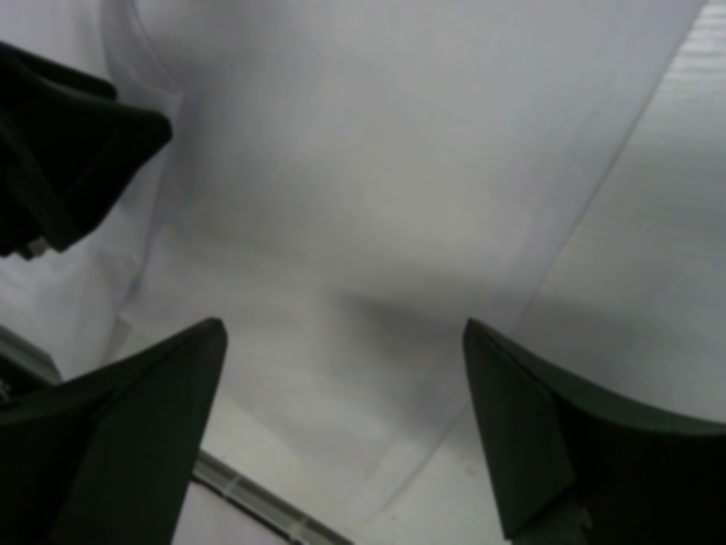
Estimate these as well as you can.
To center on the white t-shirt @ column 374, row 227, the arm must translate right.
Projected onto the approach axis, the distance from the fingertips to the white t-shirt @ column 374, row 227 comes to 6.1 cm.
